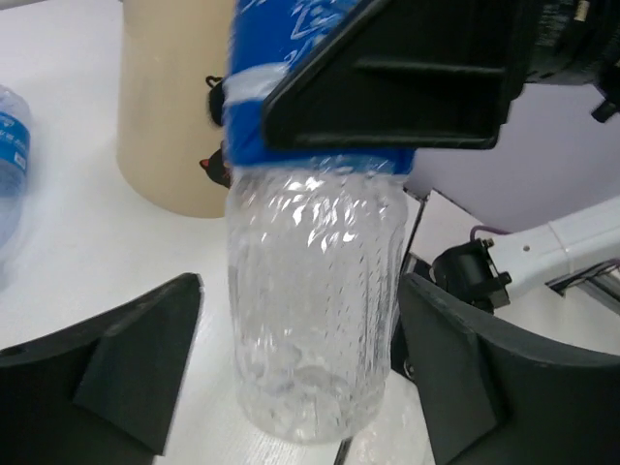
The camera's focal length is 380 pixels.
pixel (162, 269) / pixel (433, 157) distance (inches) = 20.3
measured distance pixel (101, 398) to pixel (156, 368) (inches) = 1.1
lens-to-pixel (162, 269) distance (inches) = 16.6
